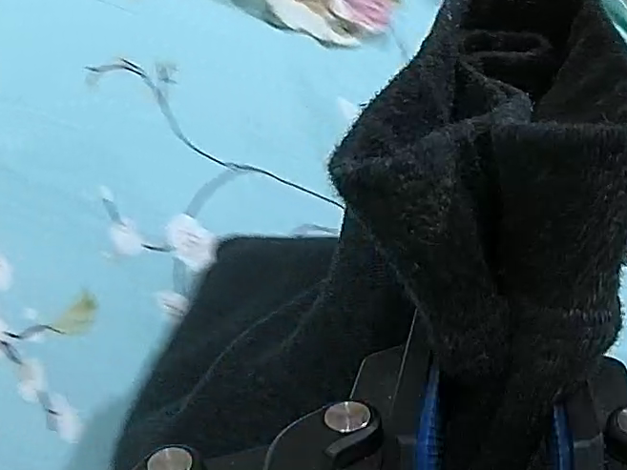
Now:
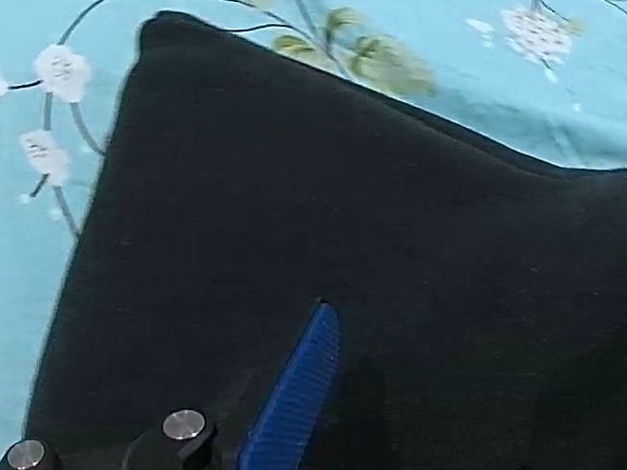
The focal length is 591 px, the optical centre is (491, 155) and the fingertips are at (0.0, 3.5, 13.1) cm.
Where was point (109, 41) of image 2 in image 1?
[229, 223]
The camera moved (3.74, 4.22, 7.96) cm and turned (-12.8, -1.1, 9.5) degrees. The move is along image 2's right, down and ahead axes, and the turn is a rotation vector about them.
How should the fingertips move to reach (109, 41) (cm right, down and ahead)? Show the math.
In image 1: (229, 223)
Lens distortion: too large to triangulate
Depth by eye ≈ 21.7 cm
Right of the camera ≈ -16.9 cm
Down from the camera ≈ -5.0 cm
From the fingertips = (right, down, depth) - fingertips = (-16.9, -5.0, 21.7) - (0.0, 3.5, 13.1) = (-16.9, -8.5, 8.6) cm
If I closed now, would that point be between the fingertips? no
